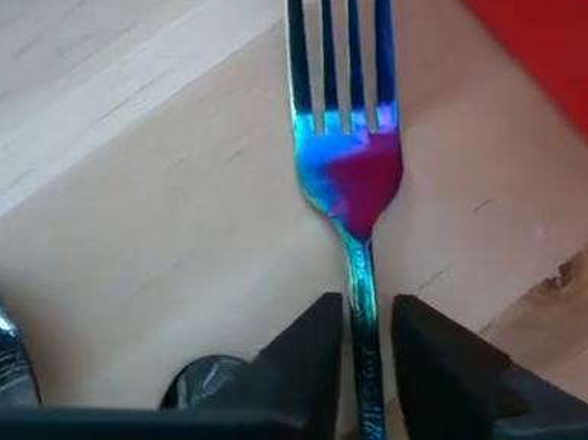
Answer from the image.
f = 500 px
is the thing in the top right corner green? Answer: No, it's red.
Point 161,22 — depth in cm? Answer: Roughly 12.2 centimeters
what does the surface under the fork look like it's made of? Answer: It looks like light-coloured wood.
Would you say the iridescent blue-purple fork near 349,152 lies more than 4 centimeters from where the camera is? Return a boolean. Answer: True
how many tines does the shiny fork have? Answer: The fork has four tines.
